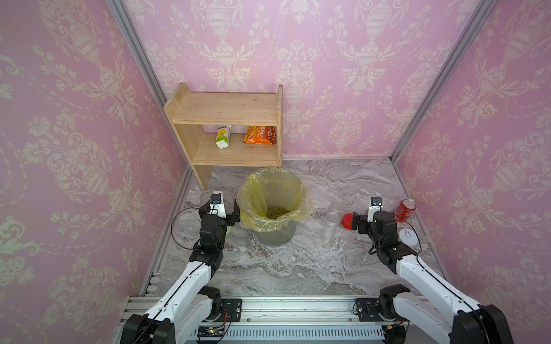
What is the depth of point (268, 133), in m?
0.98
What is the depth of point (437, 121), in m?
0.92
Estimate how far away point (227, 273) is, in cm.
83.7
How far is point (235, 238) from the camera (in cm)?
92.6
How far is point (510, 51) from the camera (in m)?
0.64
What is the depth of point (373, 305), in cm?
75.5
